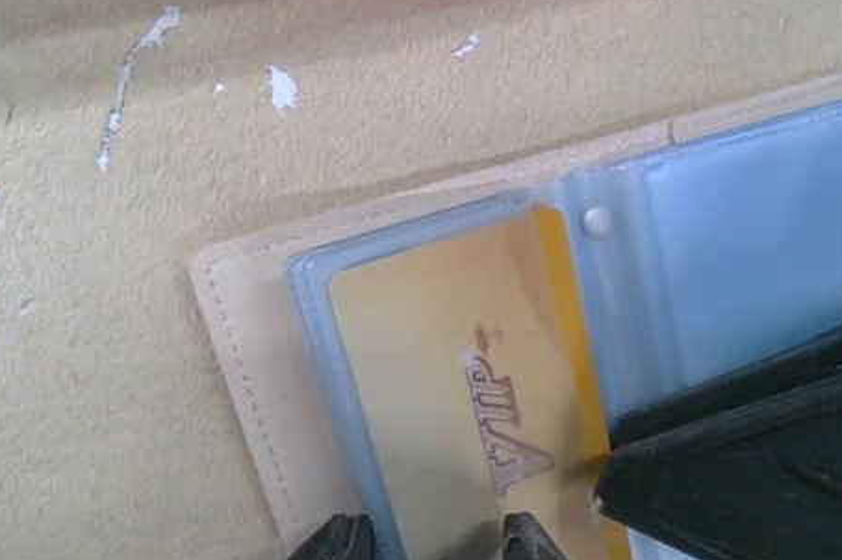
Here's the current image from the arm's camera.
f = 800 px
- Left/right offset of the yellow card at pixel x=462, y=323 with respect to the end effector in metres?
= right 0.005
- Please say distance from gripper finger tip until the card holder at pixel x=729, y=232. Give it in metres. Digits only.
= 0.089
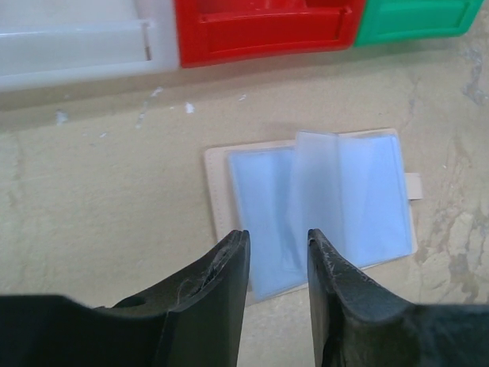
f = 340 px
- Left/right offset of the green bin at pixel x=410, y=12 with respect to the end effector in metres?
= right 0.091
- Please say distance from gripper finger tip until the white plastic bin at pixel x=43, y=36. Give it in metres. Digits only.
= 0.138
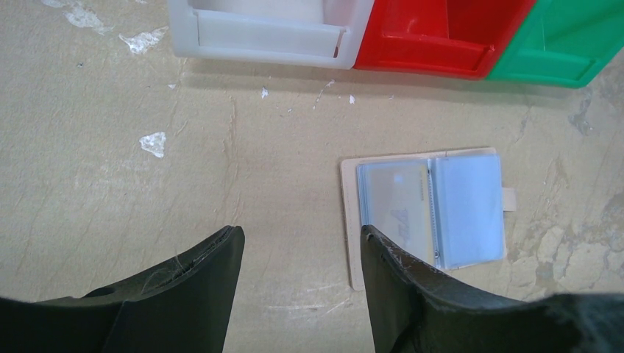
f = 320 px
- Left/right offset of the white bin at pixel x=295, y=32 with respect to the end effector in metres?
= left 0.006
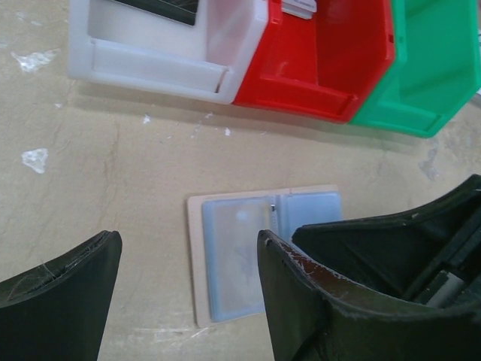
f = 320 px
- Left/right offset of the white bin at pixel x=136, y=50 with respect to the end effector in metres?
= left 0.036
